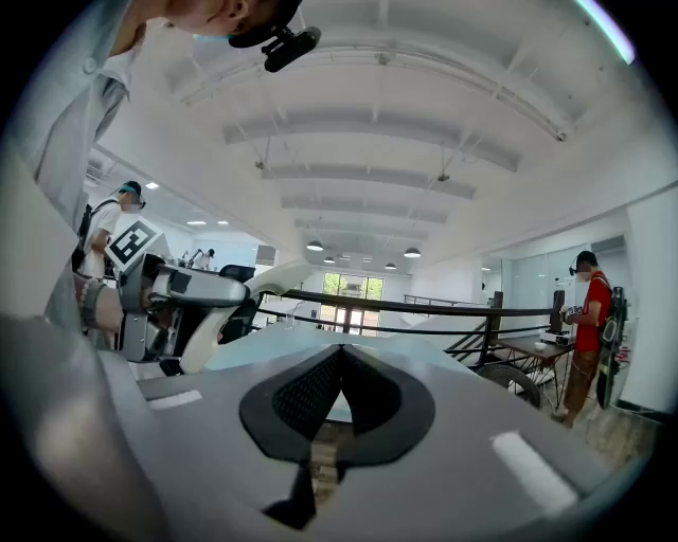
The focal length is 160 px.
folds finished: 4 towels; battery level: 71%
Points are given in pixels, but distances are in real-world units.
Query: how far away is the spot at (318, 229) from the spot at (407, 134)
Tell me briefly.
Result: Roughly 4.74 meters.
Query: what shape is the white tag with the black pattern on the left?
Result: square
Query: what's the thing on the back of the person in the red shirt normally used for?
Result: it's worn on the back to carry gear around hands-free.
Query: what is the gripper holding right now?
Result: nothing, it's empty
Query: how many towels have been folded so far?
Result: 4 towels have been folded so far.
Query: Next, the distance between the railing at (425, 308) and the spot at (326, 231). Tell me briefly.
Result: approx 5.81 meters
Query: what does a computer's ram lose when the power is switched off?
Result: the data stored in it
